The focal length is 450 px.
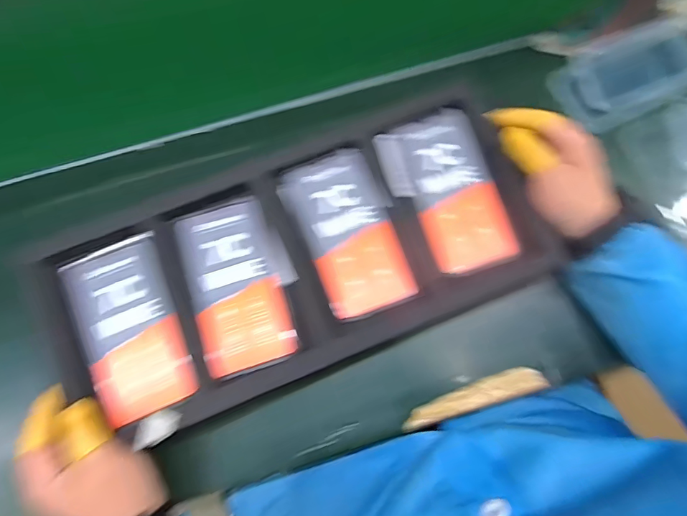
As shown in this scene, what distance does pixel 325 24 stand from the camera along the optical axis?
0.797 metres

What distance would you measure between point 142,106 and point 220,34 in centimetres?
18.6

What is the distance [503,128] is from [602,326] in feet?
0.737

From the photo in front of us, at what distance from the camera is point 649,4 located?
0.457 meters

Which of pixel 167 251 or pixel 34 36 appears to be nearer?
pixel 167 251

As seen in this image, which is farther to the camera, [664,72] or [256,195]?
[664,72]

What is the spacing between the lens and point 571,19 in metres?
0.528

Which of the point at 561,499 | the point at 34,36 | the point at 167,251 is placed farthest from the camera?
the point at 34,36

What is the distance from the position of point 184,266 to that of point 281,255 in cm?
9.4

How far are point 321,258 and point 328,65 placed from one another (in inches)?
20.43

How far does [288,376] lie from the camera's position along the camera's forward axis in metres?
0.435

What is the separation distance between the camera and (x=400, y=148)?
0.469 metres

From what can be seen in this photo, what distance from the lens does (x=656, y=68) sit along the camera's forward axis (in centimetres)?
51.6

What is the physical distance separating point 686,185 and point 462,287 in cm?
28.6

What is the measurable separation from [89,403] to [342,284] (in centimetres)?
25.1

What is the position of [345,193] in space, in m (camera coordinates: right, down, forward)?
(0.003, -0.066, 0.459)

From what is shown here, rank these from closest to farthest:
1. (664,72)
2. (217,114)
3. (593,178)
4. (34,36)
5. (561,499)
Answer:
1. (561,499)
2. (593,178)
3. (664,72)
4. (34,36)
5. (217,114)

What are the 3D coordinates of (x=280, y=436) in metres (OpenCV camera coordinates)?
(-0.063, 0.182, 0.465)

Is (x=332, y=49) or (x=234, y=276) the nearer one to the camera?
(x=234, y=276)

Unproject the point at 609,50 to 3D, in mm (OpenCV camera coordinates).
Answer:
(324, -253, 520)

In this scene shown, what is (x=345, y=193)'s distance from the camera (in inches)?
18.09

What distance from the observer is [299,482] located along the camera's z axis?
580 mm

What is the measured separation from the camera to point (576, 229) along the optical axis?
40.7 centimetres
